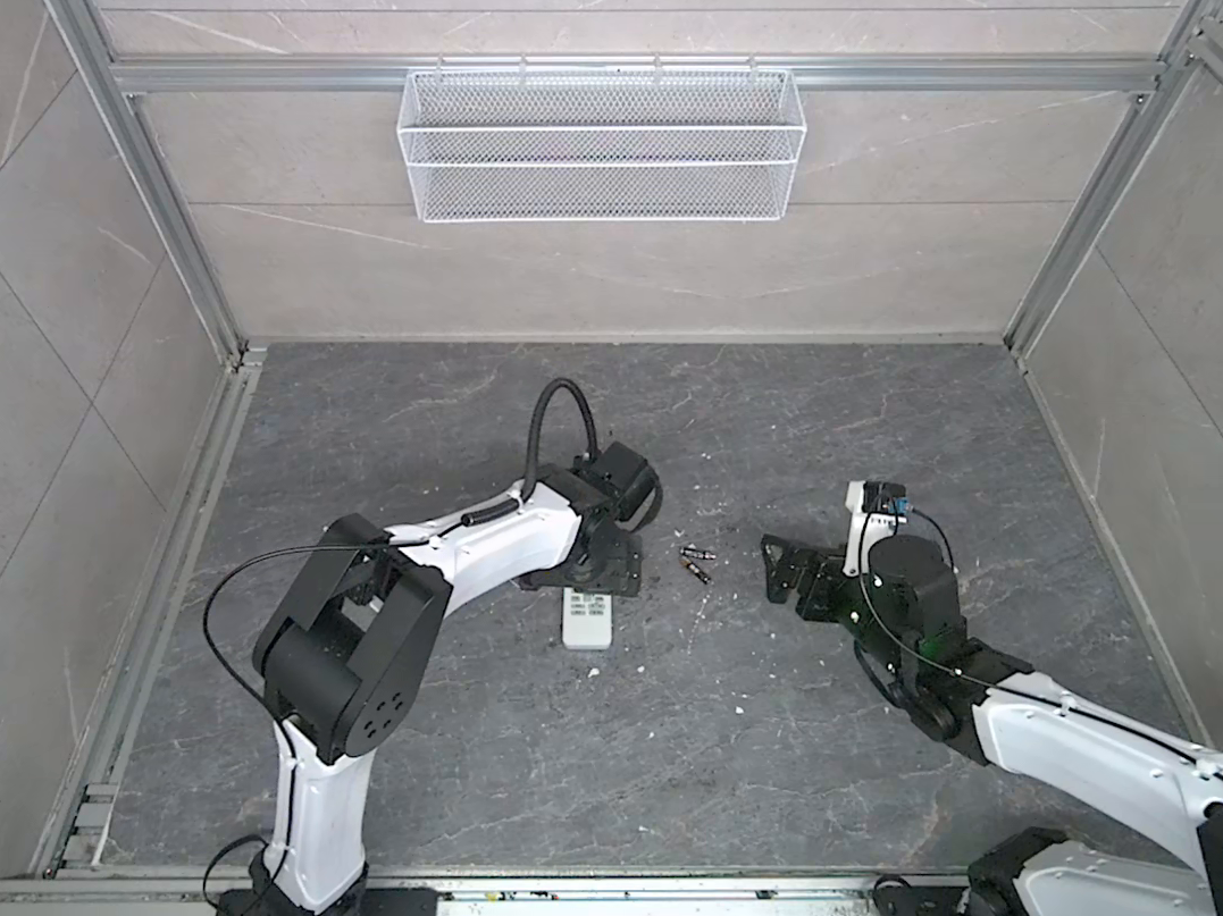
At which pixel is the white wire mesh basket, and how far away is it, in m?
(530, 160), 0.896 m
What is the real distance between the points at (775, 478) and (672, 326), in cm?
30.0
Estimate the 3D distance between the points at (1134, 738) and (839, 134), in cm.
73.3
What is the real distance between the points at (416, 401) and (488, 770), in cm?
51.4
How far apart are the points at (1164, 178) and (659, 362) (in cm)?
65.3
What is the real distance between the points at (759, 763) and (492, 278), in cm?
71.2
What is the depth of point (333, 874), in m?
0.628
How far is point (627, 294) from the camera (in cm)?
120.7
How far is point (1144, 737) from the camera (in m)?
0.523
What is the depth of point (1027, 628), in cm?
95.2
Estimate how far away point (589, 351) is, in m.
1.223
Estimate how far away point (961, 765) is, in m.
0.851
